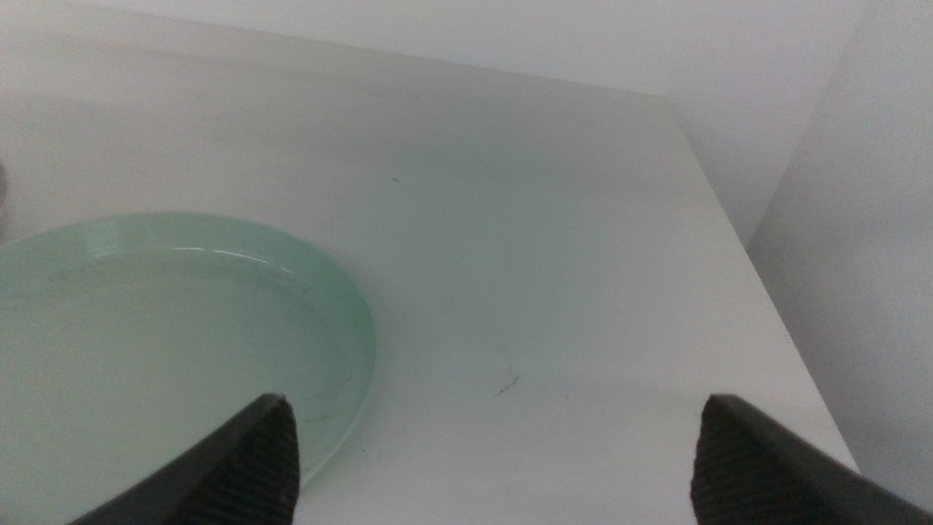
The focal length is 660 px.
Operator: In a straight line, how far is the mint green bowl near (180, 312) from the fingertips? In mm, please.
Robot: Distance is 230 mm.
